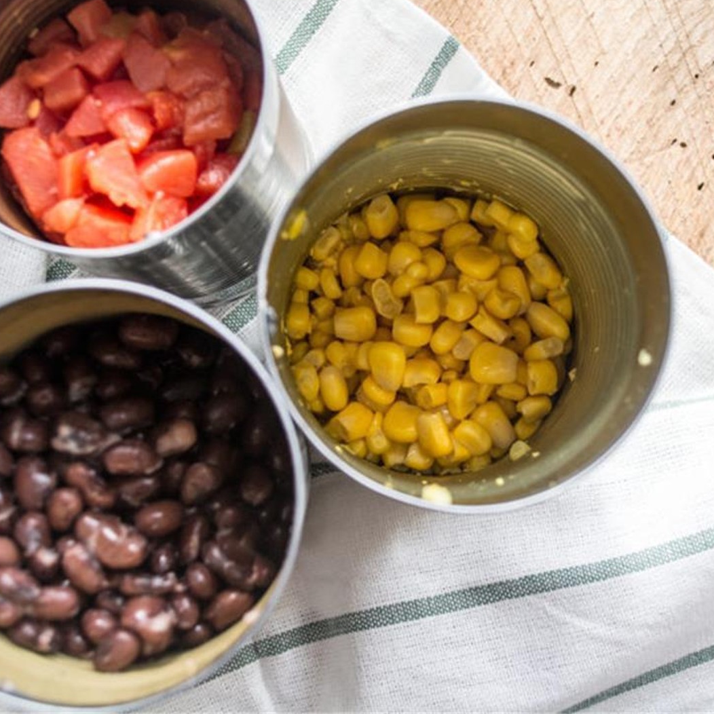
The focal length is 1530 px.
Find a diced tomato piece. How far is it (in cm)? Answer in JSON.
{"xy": [32, 168], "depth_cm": 30.0}
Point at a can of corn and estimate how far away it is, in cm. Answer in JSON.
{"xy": [571, 236], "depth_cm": 30.8}
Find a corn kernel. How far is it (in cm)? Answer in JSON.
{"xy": [430, 216], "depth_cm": 31.3}
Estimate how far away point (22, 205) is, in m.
0.306
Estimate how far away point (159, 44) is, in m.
0.310
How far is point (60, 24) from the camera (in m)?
0.311
